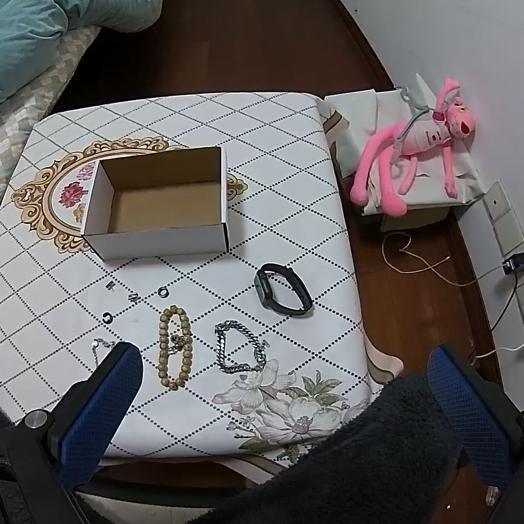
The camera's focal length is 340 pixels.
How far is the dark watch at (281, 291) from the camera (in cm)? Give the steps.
Physical span: about 5.6 cm
Opposite edges: (261, 303), (301, 280)
Apparent span = sqrt((301 - 261)^2 + (303 - 280)^2) = 46 px
Distance from the camera = focal length * physical span / apparent span = 340 * 5.6 / 46 = 41.4 cm
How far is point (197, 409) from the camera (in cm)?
34.1
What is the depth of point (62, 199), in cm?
44.7
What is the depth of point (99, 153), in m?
0.491
